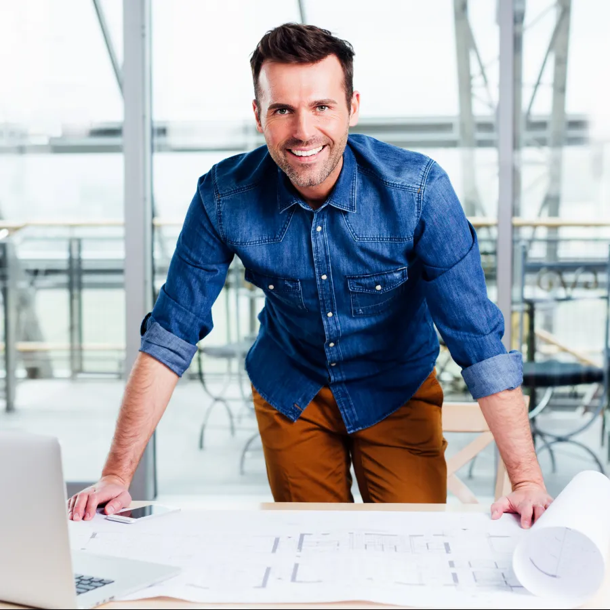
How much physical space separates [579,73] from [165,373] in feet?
6.55

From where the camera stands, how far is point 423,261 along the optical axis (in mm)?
1463

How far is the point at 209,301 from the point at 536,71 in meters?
1.77

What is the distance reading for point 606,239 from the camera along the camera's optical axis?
9.12 feet

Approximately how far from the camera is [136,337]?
286 centimetres

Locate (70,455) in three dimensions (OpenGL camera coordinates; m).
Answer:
(-0.90, -0.58, -3.01)

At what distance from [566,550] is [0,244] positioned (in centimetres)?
255

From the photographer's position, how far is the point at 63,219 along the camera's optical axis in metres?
2.93

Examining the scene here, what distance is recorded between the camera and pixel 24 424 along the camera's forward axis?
304cm

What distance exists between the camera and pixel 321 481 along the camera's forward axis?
165cm

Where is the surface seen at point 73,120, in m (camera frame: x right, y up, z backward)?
(-0.86, 0.68, -2.91)

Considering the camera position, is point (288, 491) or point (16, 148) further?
point (16, 148)

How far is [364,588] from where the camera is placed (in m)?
0.93

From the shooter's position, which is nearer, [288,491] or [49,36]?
[288,491]

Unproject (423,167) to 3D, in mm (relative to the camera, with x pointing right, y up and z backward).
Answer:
(227, 263, -1498)

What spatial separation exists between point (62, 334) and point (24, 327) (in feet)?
0.48

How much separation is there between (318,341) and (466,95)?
150 cm

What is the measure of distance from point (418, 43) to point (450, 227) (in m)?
1.54

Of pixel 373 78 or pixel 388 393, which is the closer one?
pixel 388 393

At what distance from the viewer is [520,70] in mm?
2752

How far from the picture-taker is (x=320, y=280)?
60.7 inches
